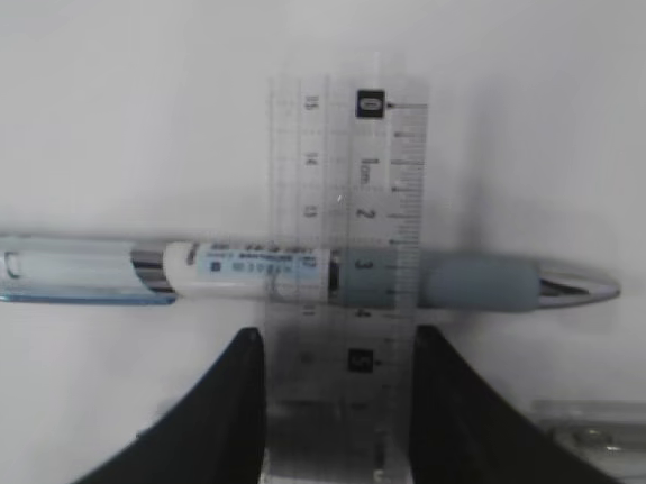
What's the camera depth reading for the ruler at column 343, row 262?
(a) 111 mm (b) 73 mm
(a)
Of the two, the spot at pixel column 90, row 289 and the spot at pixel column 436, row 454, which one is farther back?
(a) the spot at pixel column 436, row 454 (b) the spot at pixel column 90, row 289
(b)
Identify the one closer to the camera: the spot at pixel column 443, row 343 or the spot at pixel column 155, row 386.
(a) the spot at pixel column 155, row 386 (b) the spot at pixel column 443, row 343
(b)
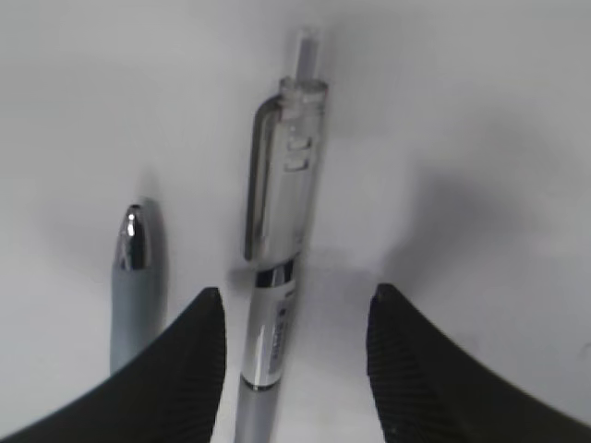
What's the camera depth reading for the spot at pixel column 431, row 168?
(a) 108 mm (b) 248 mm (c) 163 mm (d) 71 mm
(a)
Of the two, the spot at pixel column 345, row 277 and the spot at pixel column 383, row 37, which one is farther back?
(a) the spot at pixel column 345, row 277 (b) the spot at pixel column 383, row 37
(a)
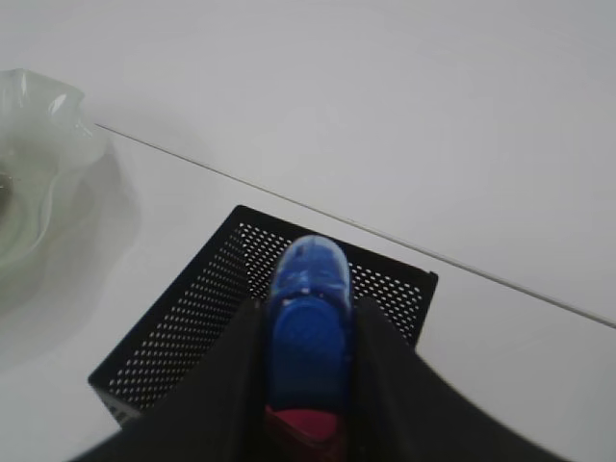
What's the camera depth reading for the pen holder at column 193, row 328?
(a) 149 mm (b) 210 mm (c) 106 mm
(a)
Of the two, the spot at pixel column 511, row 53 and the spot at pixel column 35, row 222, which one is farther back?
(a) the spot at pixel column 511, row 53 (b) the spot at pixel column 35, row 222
(a)
